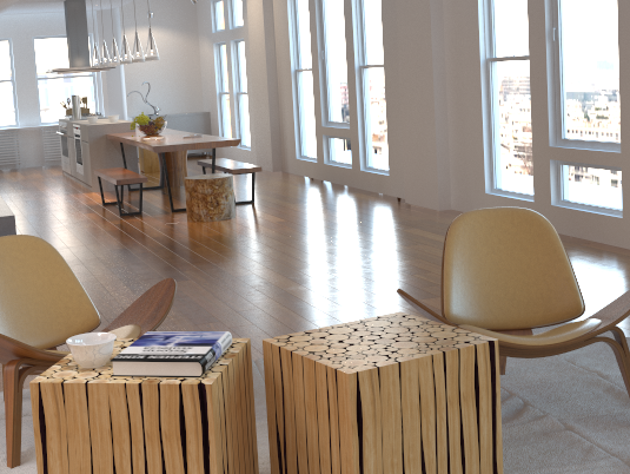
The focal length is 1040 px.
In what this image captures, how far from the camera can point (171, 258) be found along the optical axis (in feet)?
25.7

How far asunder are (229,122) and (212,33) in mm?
1455

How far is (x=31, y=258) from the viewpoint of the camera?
14.4 ft

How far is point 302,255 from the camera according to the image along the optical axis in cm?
771

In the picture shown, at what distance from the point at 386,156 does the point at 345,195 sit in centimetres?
59

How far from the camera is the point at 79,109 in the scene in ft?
47.0

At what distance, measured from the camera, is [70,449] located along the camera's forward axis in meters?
3.01

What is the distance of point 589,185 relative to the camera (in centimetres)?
776

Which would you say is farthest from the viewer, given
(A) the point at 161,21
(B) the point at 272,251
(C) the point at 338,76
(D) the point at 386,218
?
(A) the point at 161,21

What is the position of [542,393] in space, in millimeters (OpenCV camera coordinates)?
(911, 626, 4341)

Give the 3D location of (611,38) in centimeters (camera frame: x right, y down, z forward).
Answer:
(203, -137, 731)

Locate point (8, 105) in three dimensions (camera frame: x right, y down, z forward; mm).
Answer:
(-5085, -2179, 16948)

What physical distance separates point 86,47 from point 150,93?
2.60 metres

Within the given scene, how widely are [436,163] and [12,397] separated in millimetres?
6277

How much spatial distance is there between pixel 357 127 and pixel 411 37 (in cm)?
191

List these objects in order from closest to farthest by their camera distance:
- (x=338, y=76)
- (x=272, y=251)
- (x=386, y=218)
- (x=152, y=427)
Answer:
(x=152, y=427), (x=272, y=251), (x=386, y=218), (x=338, y=76)

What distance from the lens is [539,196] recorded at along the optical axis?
8.24 meters

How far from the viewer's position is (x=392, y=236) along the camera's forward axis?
8.33 metres

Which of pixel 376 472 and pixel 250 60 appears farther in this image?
pixel 250 60

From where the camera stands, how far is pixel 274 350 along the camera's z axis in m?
3.29

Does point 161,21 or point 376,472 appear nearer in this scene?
point 376,472

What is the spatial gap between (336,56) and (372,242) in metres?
4.41

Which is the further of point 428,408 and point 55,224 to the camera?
point 55,224
